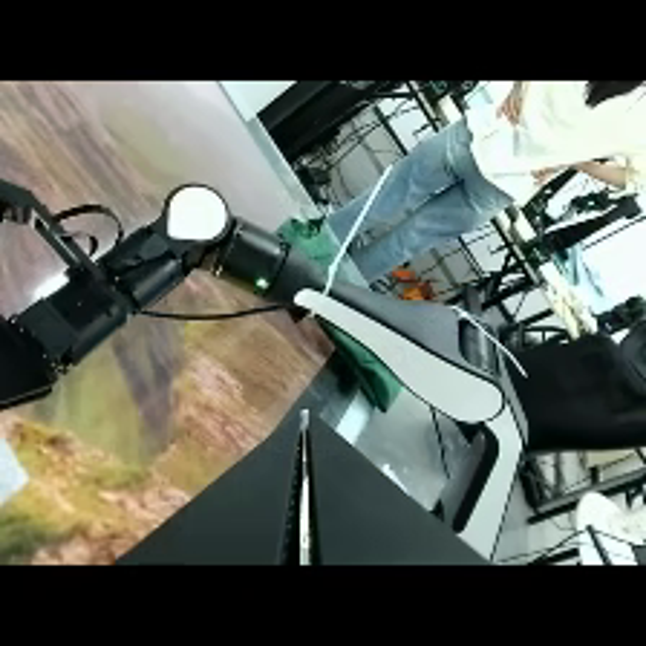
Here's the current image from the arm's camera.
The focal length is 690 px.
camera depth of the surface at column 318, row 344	1.04 metres.
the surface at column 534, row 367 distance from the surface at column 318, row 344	1.13 metres.
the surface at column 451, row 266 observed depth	3.40 metres.
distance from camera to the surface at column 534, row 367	1.97 metres.
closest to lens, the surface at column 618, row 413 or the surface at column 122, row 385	The surface at column 122, row 385.
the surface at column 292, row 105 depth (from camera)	2.23 metres.
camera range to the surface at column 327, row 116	2.40 metres.
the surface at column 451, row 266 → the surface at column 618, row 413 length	1.68 metres.
